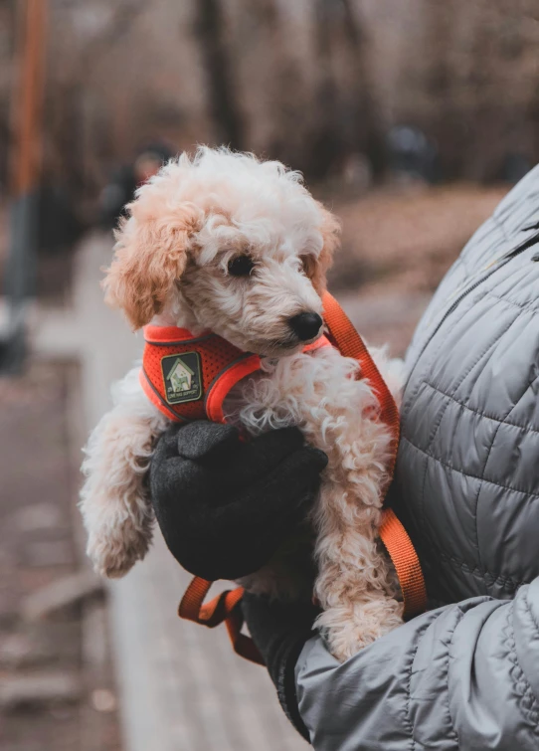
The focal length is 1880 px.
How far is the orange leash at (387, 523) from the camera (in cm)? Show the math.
Endpoints: (334, 299), (185, 619)
True size ≈ 24.1 cm
Size in the image = sqrt((334 - 185)^2 + (619 - 299)^2) = 353 px
Depth = focal length * true size / size in the image = 1880 * 24.1 / 353 = 128.4 cm
